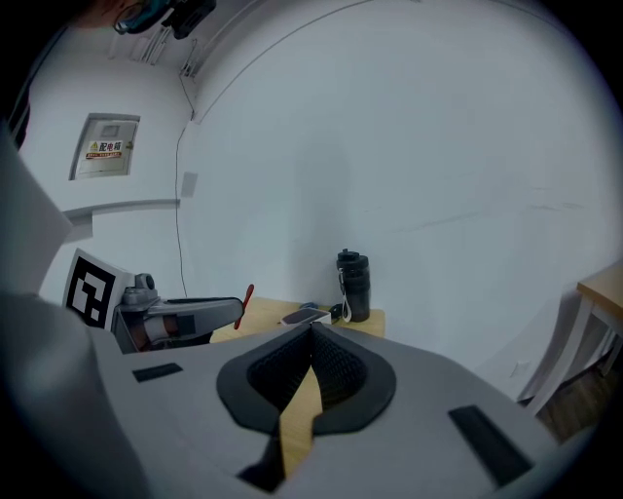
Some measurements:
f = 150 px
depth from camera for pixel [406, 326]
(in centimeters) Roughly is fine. Somewhere near 38 cm.
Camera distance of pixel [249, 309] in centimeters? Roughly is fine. 57 cm.
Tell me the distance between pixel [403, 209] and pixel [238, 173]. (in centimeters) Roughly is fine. About 71 cm.
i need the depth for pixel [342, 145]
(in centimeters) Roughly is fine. Estimated at 39 cm.
